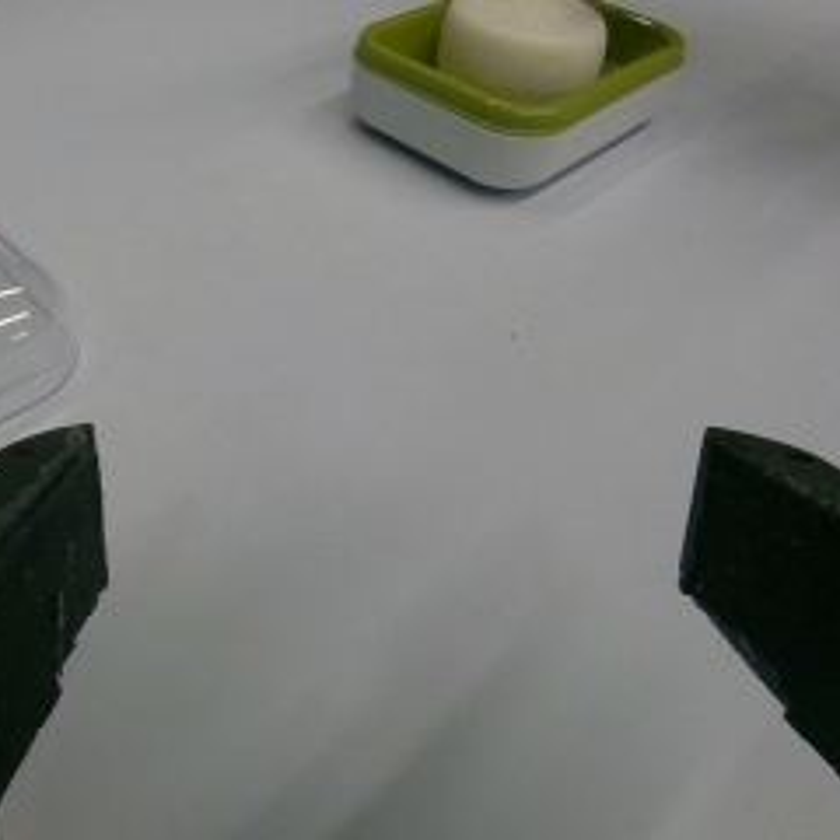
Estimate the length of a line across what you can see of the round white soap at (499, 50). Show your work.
Real span ~ 6.3 cm
Edge pixels: (439, 50), (603, 50)
Span in pixels = 603 - 439 = 164 px
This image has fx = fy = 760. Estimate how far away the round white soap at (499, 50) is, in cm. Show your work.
Distance = focal length * real span / span in pixels = 760 * 6.3 / 164 = 29.2 cm
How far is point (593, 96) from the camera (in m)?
0.280
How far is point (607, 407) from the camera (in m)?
0.225
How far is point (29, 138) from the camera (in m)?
0.294
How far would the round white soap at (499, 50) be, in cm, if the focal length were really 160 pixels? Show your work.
Distance = focal length * real span / span in pixels = 160 * 6.3 / 164 = 6.1 cm
